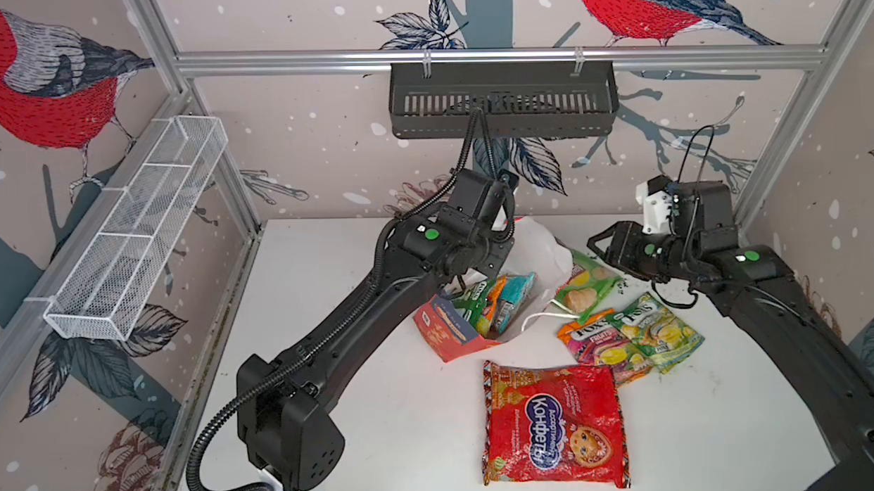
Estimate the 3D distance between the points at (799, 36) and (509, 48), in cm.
52.2
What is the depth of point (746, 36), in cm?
93.8
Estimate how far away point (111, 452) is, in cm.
80.2
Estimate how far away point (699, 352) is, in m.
1.002
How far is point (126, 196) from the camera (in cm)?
78.4
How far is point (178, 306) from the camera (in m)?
0.992
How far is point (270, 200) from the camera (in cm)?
122.8
